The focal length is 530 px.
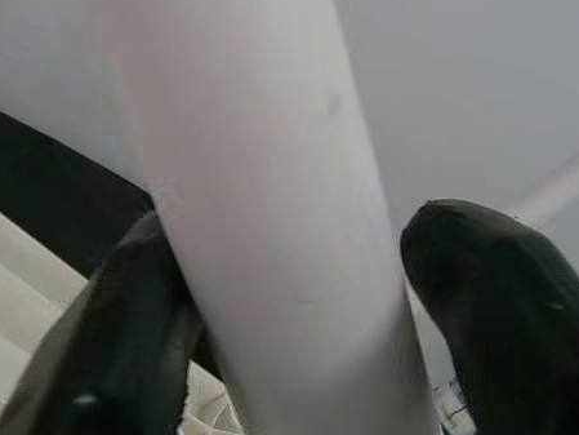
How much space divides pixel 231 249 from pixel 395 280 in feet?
0.085

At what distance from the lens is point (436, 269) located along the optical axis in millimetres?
77

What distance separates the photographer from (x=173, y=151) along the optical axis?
0.067 m

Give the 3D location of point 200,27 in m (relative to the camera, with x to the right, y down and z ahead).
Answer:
(-0.010, -0.022, 0.060)

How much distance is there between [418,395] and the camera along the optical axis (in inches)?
3.24

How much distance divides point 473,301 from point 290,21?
0.140ft

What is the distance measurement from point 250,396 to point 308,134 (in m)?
0.041

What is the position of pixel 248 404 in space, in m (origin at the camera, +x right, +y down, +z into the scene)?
(-0.006, 0.029, 0.081)

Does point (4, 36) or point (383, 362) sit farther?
point (4, 36)

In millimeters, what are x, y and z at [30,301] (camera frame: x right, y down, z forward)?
(-164, 53, 328)

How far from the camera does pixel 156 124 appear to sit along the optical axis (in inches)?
2.61

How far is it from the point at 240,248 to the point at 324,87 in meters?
0.023

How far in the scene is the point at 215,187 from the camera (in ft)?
0.218

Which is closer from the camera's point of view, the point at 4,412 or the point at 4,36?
the point at 4,412

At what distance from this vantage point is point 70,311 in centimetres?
6.5

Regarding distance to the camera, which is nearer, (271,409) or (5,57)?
(271,409)

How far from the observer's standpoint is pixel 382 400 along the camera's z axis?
78 mm

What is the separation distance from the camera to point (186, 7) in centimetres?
6.0

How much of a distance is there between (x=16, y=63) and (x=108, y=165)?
139 millimetres

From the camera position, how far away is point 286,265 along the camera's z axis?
0.069 metres
